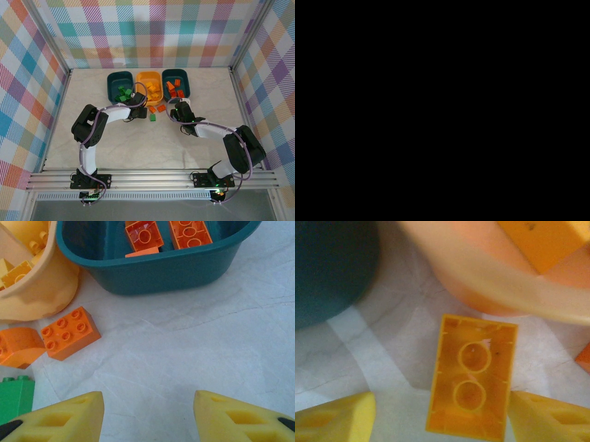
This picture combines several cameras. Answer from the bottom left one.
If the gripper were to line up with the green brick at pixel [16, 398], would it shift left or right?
For the green brick at pixel [16, 398], it's left.
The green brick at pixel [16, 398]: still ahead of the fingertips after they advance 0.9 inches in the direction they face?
Yes
